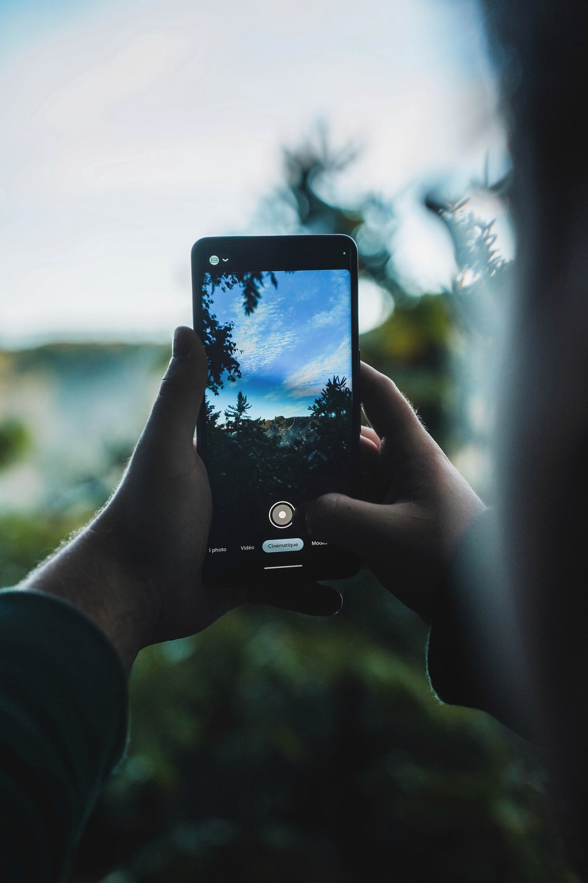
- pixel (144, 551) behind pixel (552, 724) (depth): 123 millimetres
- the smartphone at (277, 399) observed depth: 289 millimetres
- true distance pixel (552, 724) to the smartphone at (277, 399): 176 millimetres
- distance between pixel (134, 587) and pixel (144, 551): 15 millimetres
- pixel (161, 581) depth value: 278 millimetres
